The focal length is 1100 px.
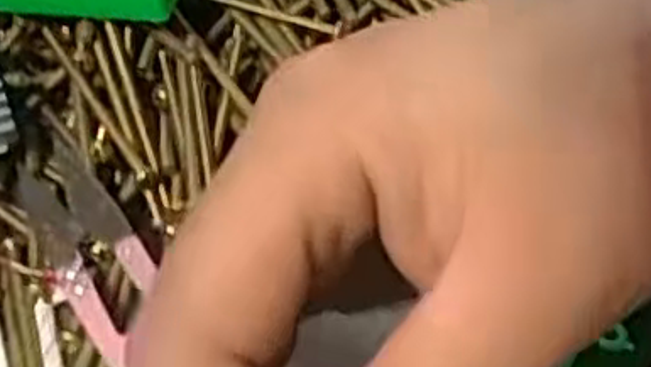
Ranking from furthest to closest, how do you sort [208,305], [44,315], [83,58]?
[83,58] > [44,315] > [208,305]

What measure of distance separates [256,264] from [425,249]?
2.6cm

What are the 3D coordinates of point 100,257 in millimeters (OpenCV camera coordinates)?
(-55, 18, 273)

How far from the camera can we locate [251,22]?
31.2 cm

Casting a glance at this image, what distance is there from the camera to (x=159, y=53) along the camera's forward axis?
0.305 meters

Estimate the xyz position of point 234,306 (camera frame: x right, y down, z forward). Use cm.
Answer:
(-1.2, 1.6, 14.2)

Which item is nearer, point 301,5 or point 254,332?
point 254,332

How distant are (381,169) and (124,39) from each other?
16.2cm

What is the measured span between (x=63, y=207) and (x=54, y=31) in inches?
2.19

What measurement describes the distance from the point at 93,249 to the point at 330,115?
13.8 cm

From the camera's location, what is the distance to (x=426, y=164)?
151mm

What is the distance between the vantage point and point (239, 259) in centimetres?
14.3

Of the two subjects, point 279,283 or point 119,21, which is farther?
point 119,21

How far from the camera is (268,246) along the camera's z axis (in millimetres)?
145

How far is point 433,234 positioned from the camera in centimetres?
15.4

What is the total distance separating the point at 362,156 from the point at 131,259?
0.131 metres

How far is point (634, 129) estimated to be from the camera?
0.499 ft

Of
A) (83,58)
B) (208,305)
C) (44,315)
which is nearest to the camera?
(208,305)

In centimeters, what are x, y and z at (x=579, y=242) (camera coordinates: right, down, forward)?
(3.5, 0.8, 15.2)

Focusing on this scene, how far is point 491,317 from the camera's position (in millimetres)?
151

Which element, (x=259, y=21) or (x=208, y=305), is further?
(x=259, y=21)

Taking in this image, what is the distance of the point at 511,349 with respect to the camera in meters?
0.150
